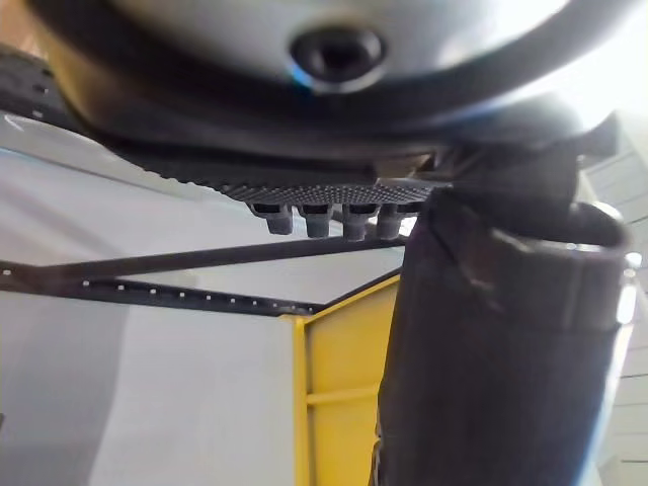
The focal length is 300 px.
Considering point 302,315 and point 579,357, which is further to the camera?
point 302,315

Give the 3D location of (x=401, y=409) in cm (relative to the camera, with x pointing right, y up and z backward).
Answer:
(1.5, -3.7, -7.5)

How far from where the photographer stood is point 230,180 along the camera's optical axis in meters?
0.066

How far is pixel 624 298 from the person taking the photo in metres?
0.049

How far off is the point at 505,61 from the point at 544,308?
0.038 meters

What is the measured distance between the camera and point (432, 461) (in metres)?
0.067

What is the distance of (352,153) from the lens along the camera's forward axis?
55 millimetres

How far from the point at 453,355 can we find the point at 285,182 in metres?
0.052

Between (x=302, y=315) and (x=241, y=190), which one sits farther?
(x=302, y=315)

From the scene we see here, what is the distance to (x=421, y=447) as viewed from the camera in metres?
0.069

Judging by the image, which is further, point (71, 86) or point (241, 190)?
point (241, 190)

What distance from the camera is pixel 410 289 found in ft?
0.234

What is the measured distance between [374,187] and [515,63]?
3.1 centimetres

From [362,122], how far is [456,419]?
0.061m

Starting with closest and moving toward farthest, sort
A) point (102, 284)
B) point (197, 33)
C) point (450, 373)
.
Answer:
1. point (197, 33)
2. point (450, 373)
3. point (102, 284)

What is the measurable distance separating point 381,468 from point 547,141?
0.088 metres

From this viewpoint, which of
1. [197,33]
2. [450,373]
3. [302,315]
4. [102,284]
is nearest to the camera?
[197,33]

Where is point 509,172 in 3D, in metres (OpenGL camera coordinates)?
(0.031, 0.016, -0.056)

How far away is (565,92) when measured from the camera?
0.163 ft

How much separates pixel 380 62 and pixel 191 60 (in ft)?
0.094

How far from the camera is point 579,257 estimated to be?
0.046 meters

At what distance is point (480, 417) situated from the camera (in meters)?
0.061

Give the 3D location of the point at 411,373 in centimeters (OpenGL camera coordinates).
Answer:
(1.7, -2.6, -7.1)
